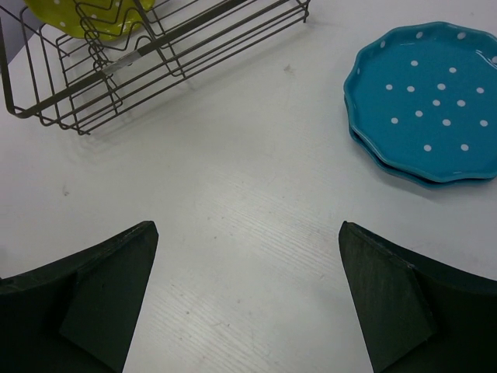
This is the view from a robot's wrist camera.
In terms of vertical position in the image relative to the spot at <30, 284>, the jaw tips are further up.
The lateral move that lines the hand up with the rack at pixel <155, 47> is 9.9 centimetres left.
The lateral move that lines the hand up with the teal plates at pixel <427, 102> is 19.9 centimetres right.
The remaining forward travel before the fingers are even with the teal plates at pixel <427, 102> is 20.7 centimetres.
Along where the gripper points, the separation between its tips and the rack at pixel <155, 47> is 24.4 centimetres.
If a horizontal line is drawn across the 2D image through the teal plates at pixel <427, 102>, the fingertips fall below it.
